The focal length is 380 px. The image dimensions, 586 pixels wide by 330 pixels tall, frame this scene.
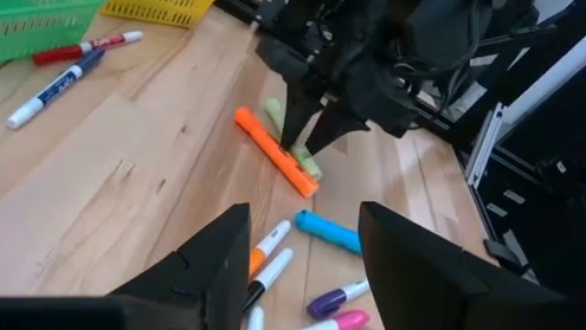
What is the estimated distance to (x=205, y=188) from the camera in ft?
1.074

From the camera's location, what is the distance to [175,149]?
0.340 meters

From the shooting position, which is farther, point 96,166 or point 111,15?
point 111,15

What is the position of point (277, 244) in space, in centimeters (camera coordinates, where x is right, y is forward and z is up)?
(-1.3, 31.7, -6.5)

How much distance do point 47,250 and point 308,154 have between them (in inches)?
10.57

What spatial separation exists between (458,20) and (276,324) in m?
0.262

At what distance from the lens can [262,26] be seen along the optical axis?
611 millimetres

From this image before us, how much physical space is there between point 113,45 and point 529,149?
3165 mm

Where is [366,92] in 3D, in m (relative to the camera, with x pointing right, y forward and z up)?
(0.065, 0.344, 0.064)

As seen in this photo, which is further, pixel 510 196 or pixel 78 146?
pixel 510 196

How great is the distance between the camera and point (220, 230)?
0.280ft

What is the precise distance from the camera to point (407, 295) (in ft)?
0.262

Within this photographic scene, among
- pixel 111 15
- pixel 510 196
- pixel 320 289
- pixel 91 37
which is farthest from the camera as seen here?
pixel 510 196

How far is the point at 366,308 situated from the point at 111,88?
0.304 meters

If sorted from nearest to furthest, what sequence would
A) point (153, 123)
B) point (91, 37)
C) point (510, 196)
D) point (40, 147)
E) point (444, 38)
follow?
point (40, 147), point (444, 38), point (153, 123), point (91, 37), point (510, 196)

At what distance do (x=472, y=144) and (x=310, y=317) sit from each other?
528 millimetres

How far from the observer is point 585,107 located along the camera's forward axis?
262.5cm

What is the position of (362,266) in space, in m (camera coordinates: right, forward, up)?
(0.065, 0.365, -0.095)

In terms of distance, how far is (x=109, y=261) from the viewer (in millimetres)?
240

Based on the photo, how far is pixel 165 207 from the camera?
0.958ft

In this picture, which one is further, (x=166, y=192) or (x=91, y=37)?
(x=91, y=37)

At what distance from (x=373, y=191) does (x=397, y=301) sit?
0.390 m

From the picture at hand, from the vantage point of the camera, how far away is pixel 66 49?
0.339 m
